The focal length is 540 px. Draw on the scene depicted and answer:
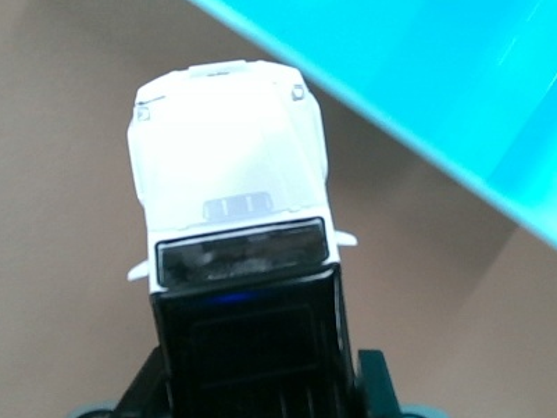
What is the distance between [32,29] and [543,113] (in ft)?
1.031

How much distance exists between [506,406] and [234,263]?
1.237ft

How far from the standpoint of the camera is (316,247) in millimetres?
127

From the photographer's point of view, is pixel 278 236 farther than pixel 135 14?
No

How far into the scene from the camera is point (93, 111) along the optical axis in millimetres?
304

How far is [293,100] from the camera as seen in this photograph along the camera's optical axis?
136 millimetres

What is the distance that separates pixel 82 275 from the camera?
33.0cm

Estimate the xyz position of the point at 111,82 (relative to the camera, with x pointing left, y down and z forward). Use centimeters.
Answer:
(9.3, -7.1, 30.1)

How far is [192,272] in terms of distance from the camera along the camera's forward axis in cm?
12.5

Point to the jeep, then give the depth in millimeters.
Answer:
[232, 204], 130 millimeters

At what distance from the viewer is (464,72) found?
1.101ft

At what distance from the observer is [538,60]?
1.120 feet

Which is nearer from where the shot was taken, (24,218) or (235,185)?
(235,185)

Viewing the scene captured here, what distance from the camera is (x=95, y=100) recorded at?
0.992 feet

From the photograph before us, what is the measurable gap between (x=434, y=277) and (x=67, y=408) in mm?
256

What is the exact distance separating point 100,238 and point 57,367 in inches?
3.49

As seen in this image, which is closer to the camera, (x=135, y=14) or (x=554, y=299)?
(x=135, y=14)

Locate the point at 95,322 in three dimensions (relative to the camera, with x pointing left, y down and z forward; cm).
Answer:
(11.2, 7.0, 34.0)
